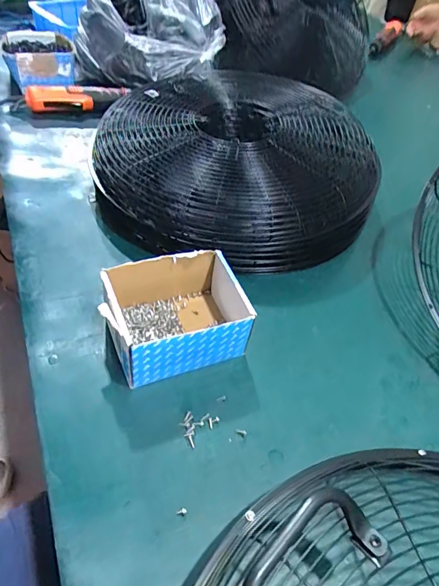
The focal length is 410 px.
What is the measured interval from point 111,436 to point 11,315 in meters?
1.093

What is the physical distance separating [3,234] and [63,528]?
1056mm

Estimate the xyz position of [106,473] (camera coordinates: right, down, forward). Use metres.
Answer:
(-0.098, 0.156, 0.359)

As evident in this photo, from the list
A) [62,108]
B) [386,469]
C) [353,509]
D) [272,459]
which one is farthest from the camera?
[62,108]

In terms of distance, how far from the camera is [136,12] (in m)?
0.764

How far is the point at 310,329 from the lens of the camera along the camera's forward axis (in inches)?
19.56

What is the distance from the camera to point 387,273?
57.9 centimetres

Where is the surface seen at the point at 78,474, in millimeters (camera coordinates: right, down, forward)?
(-121, 155, 355)

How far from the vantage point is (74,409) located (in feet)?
1.299

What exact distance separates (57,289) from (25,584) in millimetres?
314

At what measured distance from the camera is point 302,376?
1.491 ft

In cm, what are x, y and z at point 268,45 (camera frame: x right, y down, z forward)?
(9.6, -48.7, 81.5)

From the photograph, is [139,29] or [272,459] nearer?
[272,459]

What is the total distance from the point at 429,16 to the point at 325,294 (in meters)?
1.006

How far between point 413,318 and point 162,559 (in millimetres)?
394

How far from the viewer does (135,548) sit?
327 millimetres

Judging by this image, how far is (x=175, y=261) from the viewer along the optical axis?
1.483 feet

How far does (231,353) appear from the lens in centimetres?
44.4

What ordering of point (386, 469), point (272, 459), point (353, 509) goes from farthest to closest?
point (272, 459)
point (386, 469)
point (353, 509)

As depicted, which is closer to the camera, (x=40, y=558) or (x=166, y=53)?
(x=40, y=558)

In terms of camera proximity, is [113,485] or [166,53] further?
[166,53]

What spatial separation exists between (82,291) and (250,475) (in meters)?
0.281

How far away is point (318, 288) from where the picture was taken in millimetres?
540
